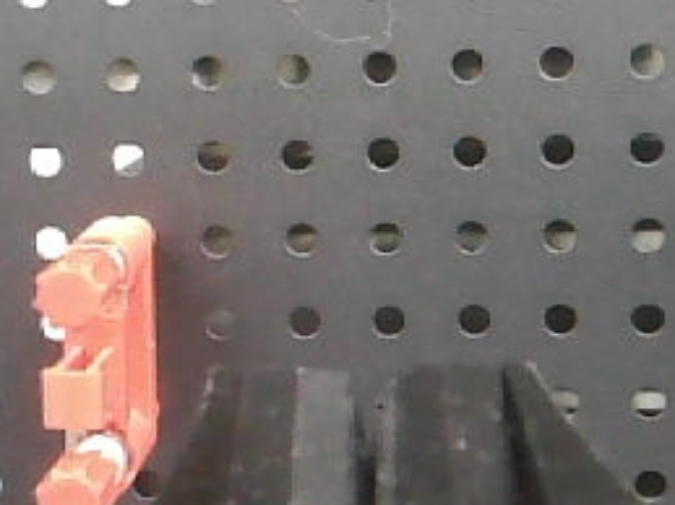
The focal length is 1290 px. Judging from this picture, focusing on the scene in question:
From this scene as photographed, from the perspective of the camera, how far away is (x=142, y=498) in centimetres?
25.4

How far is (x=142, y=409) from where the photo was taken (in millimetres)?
245

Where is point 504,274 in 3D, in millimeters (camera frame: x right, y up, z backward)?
(31, -4, -242)

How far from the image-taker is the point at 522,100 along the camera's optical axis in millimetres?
234

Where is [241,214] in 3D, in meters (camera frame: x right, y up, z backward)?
(-0.018, 0.007, -0.246)

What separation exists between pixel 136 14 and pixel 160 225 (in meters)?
0.04

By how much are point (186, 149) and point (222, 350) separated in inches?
1.56

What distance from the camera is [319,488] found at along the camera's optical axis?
0.09 metres

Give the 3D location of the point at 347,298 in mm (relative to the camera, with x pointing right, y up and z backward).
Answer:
(2, -9, -247)

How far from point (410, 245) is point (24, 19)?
8.4cm

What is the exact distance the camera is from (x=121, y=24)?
0.24m

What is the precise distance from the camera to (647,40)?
22.9cm

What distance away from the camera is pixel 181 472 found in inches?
3.81

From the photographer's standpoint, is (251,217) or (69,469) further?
(251,217)

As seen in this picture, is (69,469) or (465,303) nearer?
(69,469)

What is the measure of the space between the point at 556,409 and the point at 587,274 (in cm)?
13.9

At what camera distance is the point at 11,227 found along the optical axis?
0.25 meters

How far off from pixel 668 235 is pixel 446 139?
4.4cm

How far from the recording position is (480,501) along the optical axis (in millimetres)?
95

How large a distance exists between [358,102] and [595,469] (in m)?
0.15
